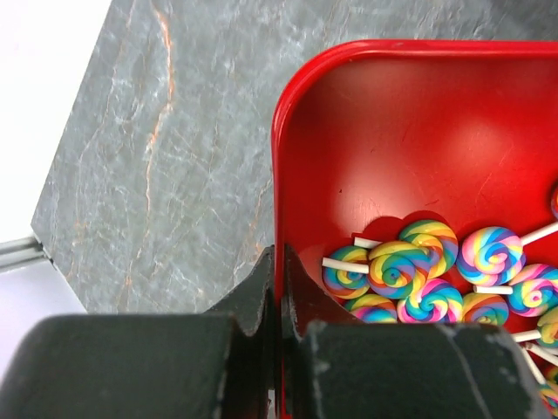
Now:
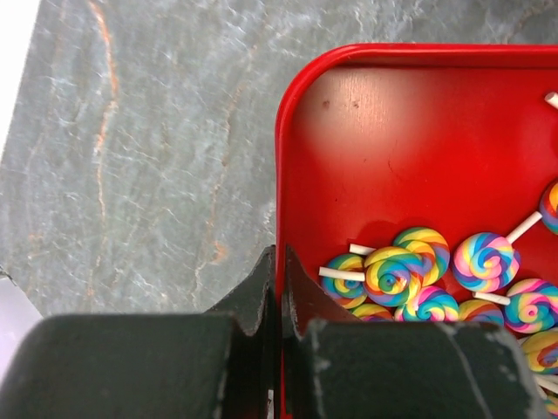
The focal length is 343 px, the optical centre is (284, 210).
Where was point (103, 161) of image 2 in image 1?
[153, 159]
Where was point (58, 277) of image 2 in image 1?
[99, 265]
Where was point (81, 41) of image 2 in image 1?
[144, 46]
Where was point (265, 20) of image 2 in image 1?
[324, 38]
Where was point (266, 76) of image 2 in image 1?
hidden
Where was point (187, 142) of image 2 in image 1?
[237, 147]
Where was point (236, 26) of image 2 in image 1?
[295, 42]
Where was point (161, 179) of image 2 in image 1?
[209, 180]
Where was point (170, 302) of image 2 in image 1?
[206, 298]
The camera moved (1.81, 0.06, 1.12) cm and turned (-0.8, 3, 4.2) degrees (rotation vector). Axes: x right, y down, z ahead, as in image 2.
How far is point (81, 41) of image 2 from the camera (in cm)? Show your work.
Same point in image 1: (144, 46)
Lens distortion: small
With the camera's turn undone = (144, 46) rotated by (0.8, -3, -4.2) degrees = (109, 48)
Parallax in x = 109 − 81 = 28 px
Pixels from centre = 109 − 284 = -175 px
Depth = (focal length × move right − pixels from centre × move ahead) / parallax = (343 × 1.81 − (-175) × 1.12) / 28 = (620.83 − (-196)) / 28 = 816.83 / 28 = 29.2 cm
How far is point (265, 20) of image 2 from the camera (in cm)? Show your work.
Same point in image 1: (324, 38)
Lens distortion: small
With the camera's turn undone = (324, 38) rotated by (0.8, -3, -4.2) degrees = (293, 31)
Parallax in x = 293 − 265 = 28 px
Pixels from centre = 293 − 284 = 9 px
Depth = (focal length × move right − pixels from centre × move ahead) / parallax = (343 × 1.81 − 9 × 1.12) / 28 = (620.83 − 10.08) / 28 = 610.75 / 28 = 21.8 cm
